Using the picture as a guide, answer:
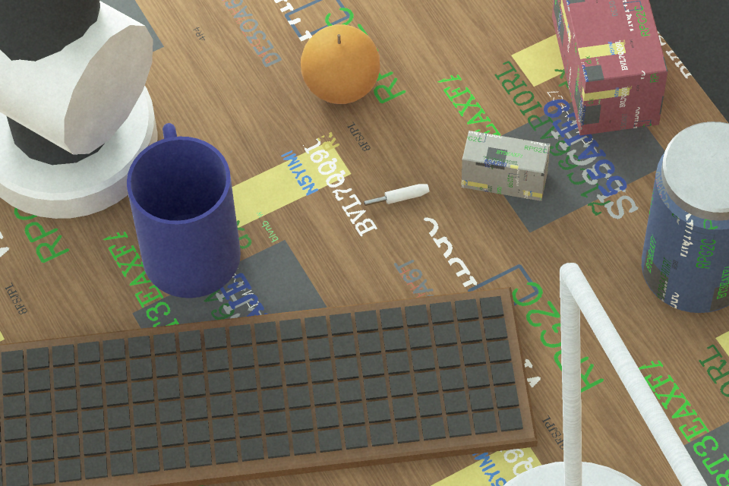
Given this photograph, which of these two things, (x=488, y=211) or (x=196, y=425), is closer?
(x=196, y=425)

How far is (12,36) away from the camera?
1618 mm

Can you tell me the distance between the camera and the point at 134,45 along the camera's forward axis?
1.67 metres

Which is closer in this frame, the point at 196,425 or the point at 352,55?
the point at 196,425

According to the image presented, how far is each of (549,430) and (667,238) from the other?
167mm

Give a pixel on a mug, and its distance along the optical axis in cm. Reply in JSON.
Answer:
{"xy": [184, 194], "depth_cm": 173.0}

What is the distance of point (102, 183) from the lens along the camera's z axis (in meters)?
1.74

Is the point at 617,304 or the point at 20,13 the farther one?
the point at 617,304

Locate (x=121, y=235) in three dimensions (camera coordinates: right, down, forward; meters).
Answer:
(-0.189, -0.006, 1.752)

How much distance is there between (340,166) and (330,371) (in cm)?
19.2

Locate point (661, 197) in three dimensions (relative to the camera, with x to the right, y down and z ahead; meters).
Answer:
(0.212, -0.033, 1.608)

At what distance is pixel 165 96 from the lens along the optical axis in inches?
71.56

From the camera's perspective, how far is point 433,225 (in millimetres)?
1751

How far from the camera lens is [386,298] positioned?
67.64 inches

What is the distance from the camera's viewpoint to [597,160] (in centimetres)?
177.8

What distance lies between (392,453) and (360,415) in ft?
0.12

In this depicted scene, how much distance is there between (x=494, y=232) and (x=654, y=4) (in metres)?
1.13

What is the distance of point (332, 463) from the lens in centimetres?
163.5
